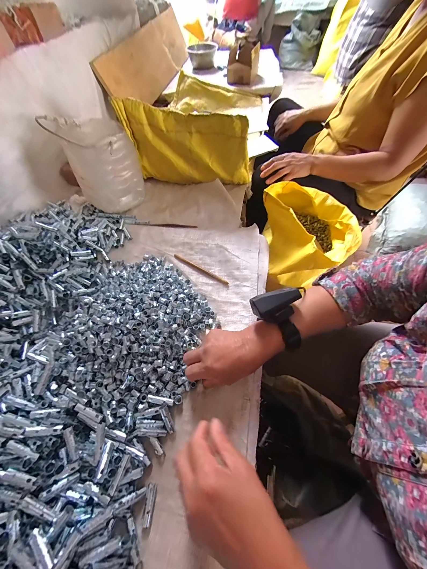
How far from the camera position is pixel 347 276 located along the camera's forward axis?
1.068 feet

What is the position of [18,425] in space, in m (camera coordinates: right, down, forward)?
(-0.247, 0.179, 0.268)

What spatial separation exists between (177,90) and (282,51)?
1.824 metres

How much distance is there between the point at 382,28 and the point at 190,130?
1.184 meters

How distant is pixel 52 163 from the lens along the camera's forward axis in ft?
2.004

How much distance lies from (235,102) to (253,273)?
32.84 inches

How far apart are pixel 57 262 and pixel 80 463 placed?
356 mm

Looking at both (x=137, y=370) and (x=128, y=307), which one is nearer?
(x=137, y=370)

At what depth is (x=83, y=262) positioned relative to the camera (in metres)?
0.458

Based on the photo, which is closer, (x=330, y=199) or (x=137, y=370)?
(x=137, y=370)

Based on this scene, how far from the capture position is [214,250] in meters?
0.485

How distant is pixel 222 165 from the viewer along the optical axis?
54.8 cm

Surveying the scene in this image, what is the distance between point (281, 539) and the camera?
0.181 meters

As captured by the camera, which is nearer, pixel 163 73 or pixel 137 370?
pixel 137 370

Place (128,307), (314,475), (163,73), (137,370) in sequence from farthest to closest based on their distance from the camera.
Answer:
(163,73), (314,475), (128,307), (137,370)

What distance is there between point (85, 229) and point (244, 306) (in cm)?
41.1

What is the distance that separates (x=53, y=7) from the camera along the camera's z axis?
0.502 meters

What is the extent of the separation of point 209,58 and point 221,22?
0.952 m

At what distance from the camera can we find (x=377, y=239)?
106.0 cm

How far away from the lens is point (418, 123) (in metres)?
0.517

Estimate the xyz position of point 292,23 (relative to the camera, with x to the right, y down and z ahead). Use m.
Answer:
(0.594, -1.953, 1.582)

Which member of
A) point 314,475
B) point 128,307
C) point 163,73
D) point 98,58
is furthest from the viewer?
point 163,73

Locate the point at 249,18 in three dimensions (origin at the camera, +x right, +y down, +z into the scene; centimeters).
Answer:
(21.8, -163.0, 129.6)
